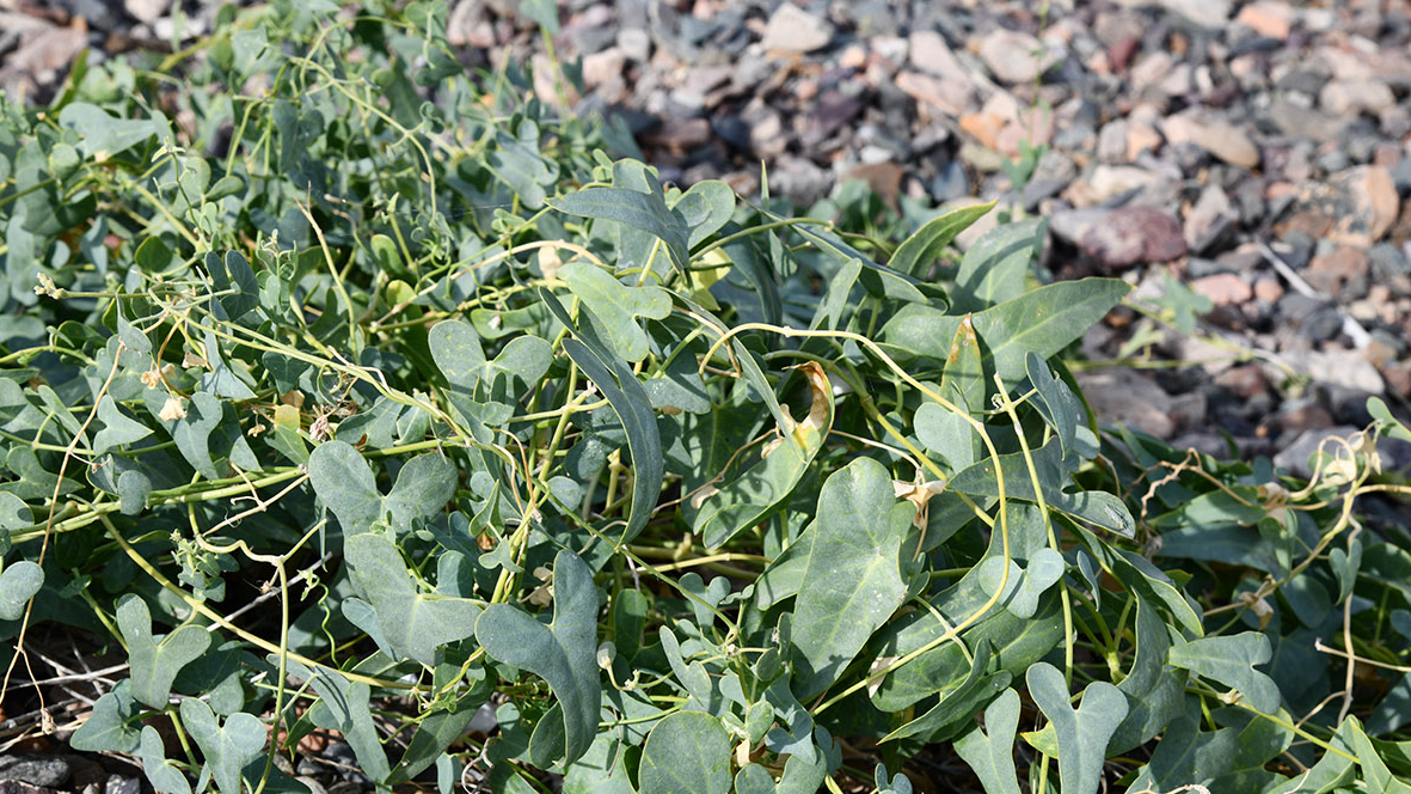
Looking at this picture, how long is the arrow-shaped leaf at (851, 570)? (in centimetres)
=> ~6.1 centimetres
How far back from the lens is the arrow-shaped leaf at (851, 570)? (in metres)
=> ~0.512 metres
